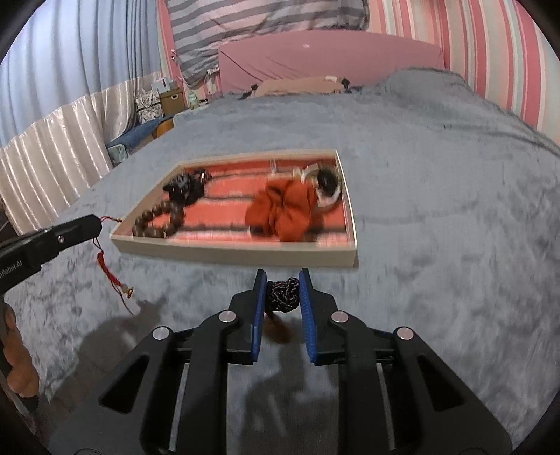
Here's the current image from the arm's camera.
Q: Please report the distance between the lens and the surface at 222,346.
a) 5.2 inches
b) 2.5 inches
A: b
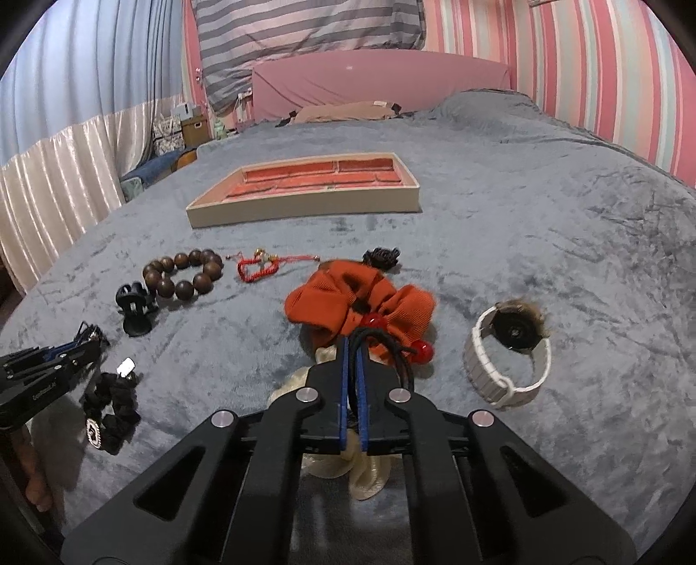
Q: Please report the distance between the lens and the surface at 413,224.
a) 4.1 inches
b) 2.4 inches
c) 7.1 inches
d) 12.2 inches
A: d
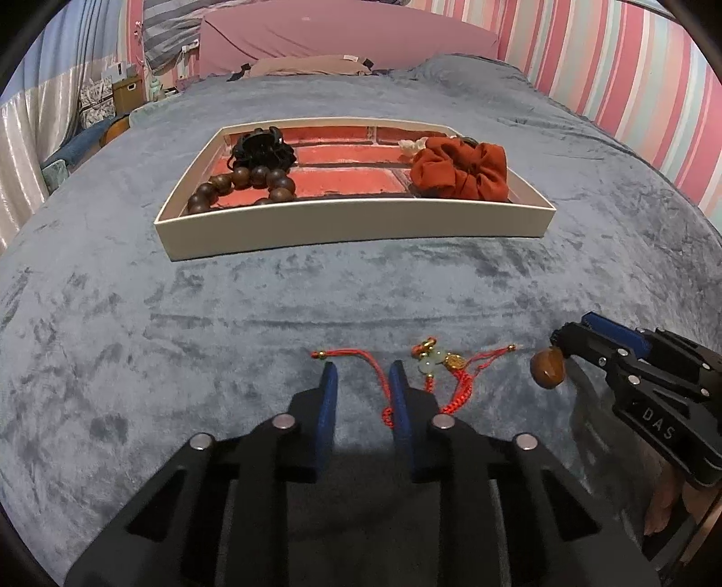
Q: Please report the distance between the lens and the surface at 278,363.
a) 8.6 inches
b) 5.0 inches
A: b
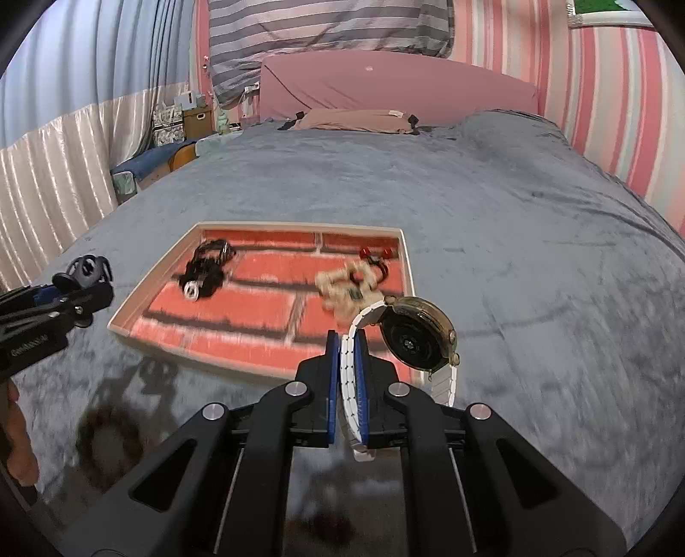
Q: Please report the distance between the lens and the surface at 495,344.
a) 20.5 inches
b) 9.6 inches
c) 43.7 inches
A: b
